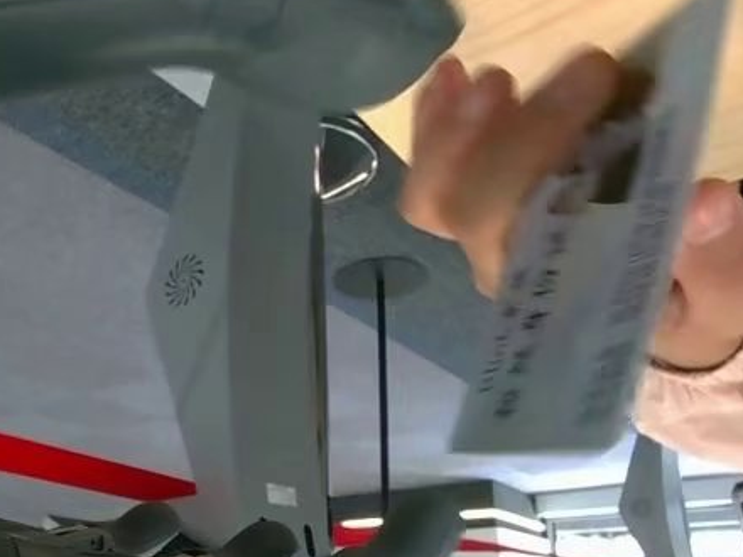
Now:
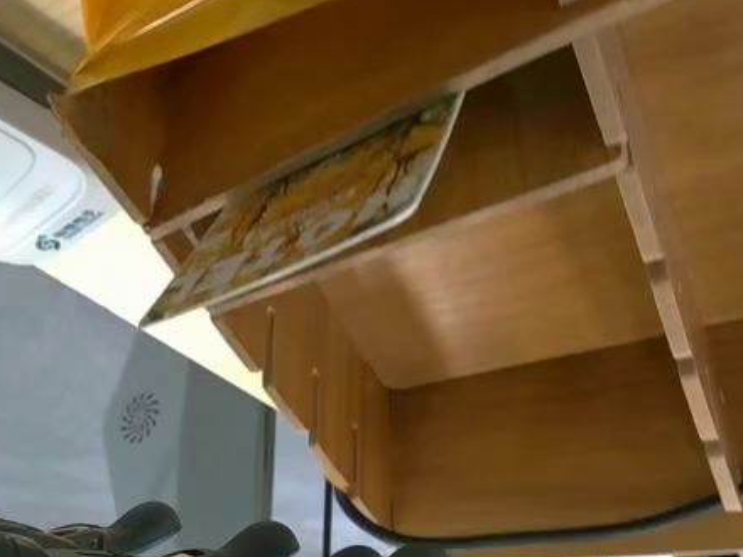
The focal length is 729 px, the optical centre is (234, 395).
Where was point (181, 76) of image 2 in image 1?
out of view
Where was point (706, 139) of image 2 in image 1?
out of view
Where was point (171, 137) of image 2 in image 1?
out of view
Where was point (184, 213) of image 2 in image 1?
out of view
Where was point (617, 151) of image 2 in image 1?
out of view
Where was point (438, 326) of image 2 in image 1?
out of view
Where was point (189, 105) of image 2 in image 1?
out of view
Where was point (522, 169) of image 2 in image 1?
out of view
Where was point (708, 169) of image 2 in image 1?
out of view
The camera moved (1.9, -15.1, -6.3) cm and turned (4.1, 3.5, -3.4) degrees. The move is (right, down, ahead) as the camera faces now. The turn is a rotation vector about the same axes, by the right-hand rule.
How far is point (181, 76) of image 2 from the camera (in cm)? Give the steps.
Match in image 1: out of view, so can't triangulate
Estimated depth ≈ 18.8 cm
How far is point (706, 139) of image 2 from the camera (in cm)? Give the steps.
Match in image 1: out of view, so can't triangulate
Estimated depth ≈ 16.5 cm
